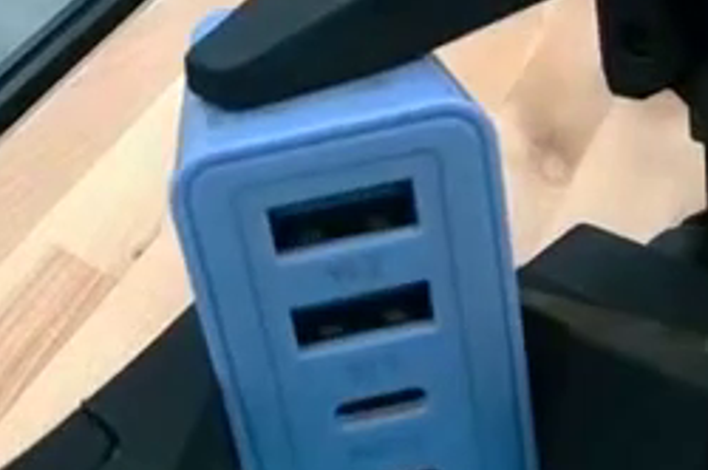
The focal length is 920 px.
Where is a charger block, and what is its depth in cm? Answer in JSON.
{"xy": [355, 338], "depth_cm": 8.0}
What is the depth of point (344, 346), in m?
0.080
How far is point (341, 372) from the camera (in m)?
0.081
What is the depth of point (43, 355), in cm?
36.0
